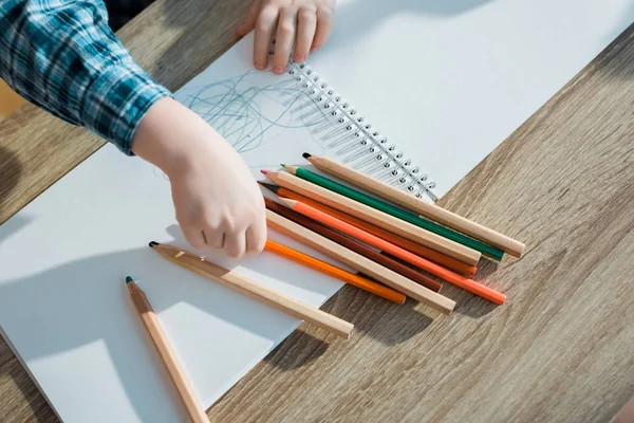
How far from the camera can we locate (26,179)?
2.11 feet

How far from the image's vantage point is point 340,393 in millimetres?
556

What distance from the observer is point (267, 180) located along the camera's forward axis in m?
0.63

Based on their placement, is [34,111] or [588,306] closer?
[588,306]

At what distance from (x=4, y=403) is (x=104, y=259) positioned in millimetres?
153

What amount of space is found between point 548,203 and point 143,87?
38 centimetres

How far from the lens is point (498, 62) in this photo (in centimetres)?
66

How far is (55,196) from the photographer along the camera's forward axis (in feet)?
2.07

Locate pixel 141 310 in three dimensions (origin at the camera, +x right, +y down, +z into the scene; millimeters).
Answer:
(-160, 90, 579)

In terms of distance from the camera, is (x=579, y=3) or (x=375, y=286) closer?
(x=375, y=286)

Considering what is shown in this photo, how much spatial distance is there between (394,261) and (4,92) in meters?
0.72

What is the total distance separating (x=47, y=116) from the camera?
0.66 m

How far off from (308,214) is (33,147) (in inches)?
11.7

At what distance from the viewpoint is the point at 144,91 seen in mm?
531

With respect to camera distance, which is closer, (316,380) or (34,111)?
(316,380)

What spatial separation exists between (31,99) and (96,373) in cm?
26

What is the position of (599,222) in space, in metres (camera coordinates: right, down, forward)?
(0.26, 0.01, 0.59)

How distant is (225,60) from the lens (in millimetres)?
687

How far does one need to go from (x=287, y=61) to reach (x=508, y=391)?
1.30ft

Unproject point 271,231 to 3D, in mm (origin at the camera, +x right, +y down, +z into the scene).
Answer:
(-44, 19, 608)

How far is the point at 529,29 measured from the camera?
674 mm
